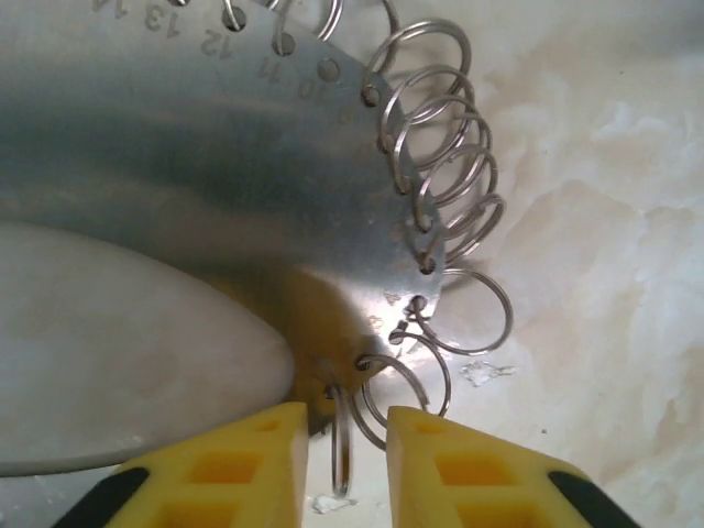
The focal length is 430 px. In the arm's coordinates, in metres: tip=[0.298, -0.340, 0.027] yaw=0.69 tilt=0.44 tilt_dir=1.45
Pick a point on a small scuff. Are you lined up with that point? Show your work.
Small scuff: pixel (323, 505)
Spot straight below the gripper: (335, 406)
Offset right in the picture ≈ -0.002 m
Offset up in the picture ≈ -0.028 m
Picture right, in the arm's axes = (cos(yaw), sin(yaw)) = (cos(0.69), sin(0.69)) = (0.771, 0.637)
Picture up, in the arm's axes = (-sin(yaw), cos(yaw)) = (-0.637, 0.771)
Move = offset right · picture right + offset up · picture up = -0.002 · (0.771, 0.637) + (-0.028) · (-0.637, 0.771) = (0.016, -0.023) m
New position = tip + move = (0.298, -0.340) + (0.016, -0.023) = (0.314, -0.363) m
Length of the move = √(0.016² + (-0.023)²) = 0.028 m
Lined up (within 0.02 m)? 0.028 ≥ 0.02, so no
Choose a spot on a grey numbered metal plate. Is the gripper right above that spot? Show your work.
Grey numbered metal plate: pixel (160, 132)
Spot straight below the gripper: (335, 406)
Offset right in the picture ≈ -0.035 m
Offset up in the picture ≈ 0.061 m
Picture right, in the arm's axes = (cos(yaw), sin(yaw)) = (cos(0.69), sin(0.69)) = (0.771, 0.637)
Picture up, in the arm's axes = (-sin(yaw), cos(yaw)) = (-0.637, 0.771)
Move = offset right · picture right + offset up · picture up = -0.035 · (0.771, 0.637) + 0.061 · (-0.637, 0.771) = (-0.066, 0.025) m
New position = tip + move = (0.298, -0.340) + (-0.066, 0.025) = (0.232, -0.315) m
Length of the move = √((-0.066)² + 0.025²) = 0.071 m
Lined up (within 0.02 m)? 0.071 ≥ 0.02, so no
